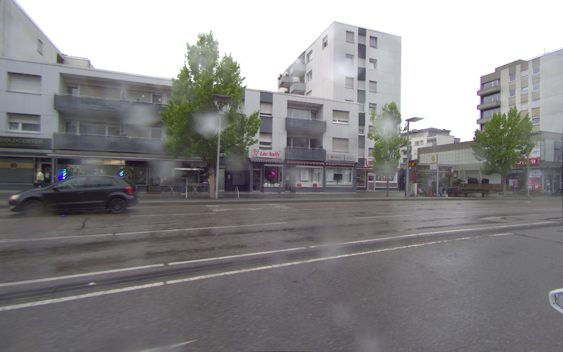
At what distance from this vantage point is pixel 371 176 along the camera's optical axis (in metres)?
37.2

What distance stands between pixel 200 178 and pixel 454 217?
64.7ft

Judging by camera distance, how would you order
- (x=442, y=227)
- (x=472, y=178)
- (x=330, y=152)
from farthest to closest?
(x=472, y=178)
(x=330, y=152)
(x=442, y=227)

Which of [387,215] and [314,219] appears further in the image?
[387,215]

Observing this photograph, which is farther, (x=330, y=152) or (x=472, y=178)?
(x=472, y=178)

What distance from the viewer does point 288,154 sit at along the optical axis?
27294 mm

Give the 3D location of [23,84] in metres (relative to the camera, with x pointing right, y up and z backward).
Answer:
(-18.62, 6.47, -20.67)

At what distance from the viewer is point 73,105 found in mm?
21650

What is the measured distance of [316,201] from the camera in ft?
49.8

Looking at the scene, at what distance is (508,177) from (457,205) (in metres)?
30.5

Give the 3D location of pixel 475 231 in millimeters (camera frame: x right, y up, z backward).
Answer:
(5181, -1372, -7810)

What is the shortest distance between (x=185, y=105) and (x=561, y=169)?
178 ft

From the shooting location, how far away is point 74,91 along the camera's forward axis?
24897 millimetres

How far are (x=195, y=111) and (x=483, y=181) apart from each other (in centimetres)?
4118

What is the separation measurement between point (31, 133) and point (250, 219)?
21.1 metres

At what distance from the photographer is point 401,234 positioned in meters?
7.16

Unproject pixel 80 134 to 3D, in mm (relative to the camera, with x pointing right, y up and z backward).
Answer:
(-15078, 3122, -21471)

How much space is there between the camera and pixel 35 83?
20948mm

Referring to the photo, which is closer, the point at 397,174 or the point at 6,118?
the point at 6,118

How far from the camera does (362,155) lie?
120ft

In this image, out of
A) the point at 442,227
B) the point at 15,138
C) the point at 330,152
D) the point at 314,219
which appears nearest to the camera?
the point at 442,227

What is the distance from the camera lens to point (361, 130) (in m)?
36.6

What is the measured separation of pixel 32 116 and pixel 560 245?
94.9 feet
